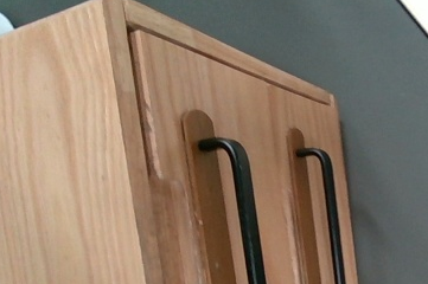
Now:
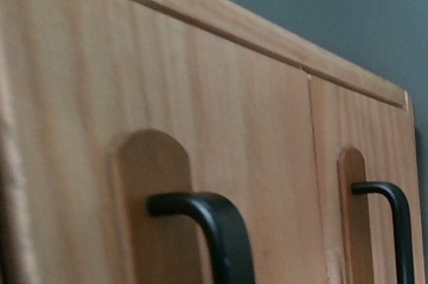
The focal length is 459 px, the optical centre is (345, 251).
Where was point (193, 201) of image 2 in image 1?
[222, 141]
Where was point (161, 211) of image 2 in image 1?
[204, 148]
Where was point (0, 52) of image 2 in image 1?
[145, 75]
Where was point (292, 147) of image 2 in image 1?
[260, 124]
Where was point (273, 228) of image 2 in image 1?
[252, 168]
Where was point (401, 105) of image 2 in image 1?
[328, 103]
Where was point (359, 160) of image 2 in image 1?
[300, 136]
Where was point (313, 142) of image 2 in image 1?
[272, 123]
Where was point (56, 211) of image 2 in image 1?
[165, 143]
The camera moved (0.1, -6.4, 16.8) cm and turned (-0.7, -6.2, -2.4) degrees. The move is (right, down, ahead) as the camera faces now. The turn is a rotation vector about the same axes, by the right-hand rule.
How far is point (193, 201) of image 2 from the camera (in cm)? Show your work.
Same point in image 1: (222, 141)
Lens distortion: small
Without the rotation = (222, 141) rotated by (0.7, 6.2, 2.4) degrees = (278, 134)
Disparity in x = 278 - 193 = 85 px
Pixels from centre = 278 - 345 = -67 px
Depth = (focal length * move right - pixels from centre * move ahead) / disparity = (459 * 0.1 - (-67) * 16.8) / 85 = (45.9 - (-1125.6)) / 85 = 1171.5 / 85 = 13.8 cm
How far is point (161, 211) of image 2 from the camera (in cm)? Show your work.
Same point in image 1: (204, 148)
Lens distortion: small
Without the rotation = (204, 148) rotated by (0.7, 6.2, 2.4) degrees = (261, 140)
Disparity in x = 261 - 161 = 100 px
Pixels from centre = 261 - 345 = -84 px
Depth = (focal length * move right - pixels from centre * move ahead) / disparity = (459 * 0.1 - (-84) * 16.8) / 100 = (45.9 - (-1411.2)) / 100 = 1457.1 / 100 = 14.6 cm
